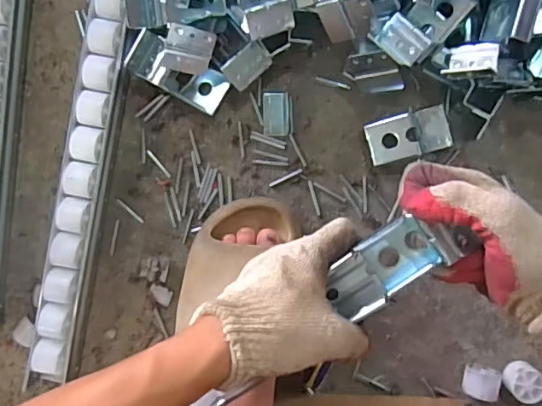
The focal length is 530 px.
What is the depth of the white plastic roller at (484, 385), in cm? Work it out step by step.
Edge pixels: (461, 383), (502, 383)
Physical span ≈ 4.1 cm
Span in the image = 502 − 461 = 41 px
Depth = focal length × physical span ÷ span in the image = 530 × 4.1 ÷ 41 = 53.0 cm
